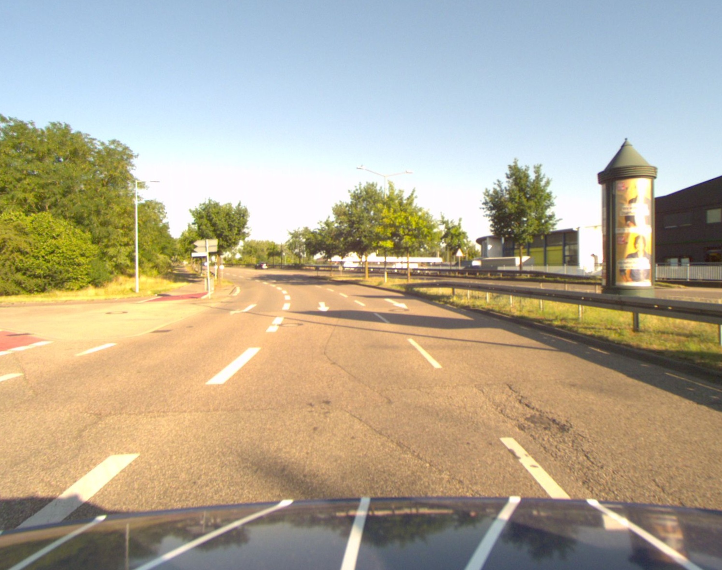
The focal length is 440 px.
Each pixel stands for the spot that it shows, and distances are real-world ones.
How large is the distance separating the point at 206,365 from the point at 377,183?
3882cm

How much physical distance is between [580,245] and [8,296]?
52146mm

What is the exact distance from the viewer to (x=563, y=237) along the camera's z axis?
171ft

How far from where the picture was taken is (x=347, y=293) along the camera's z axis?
1085 inches

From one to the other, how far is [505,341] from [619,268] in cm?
692

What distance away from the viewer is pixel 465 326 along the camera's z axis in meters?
12.3

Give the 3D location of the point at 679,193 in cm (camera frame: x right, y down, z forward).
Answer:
(2541, -728, 3469)

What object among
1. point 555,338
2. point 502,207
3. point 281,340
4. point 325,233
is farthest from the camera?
point 325,233

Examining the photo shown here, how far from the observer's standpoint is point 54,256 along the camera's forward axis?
1198 inches

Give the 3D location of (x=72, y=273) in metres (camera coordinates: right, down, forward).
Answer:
(-20.42, -0.87, 31.52)

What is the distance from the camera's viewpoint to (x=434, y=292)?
23154mm

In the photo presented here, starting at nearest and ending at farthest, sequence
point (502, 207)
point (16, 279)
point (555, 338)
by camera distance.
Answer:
point (555, 338), point (16, 279), point (502, 207)

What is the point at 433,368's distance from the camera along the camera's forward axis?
751cm

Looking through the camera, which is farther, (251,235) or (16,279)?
(251,235)

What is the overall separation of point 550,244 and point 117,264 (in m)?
48.0

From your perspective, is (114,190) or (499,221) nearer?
(499,221)

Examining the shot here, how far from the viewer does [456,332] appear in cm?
1131

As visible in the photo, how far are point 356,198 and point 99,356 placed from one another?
36.9m

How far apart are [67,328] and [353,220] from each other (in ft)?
97.5

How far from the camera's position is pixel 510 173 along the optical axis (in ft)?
119

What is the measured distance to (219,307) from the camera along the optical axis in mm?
20596

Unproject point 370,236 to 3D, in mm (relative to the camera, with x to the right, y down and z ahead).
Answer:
(1003, -4585, 41636)

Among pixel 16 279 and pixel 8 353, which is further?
pixel 16 279
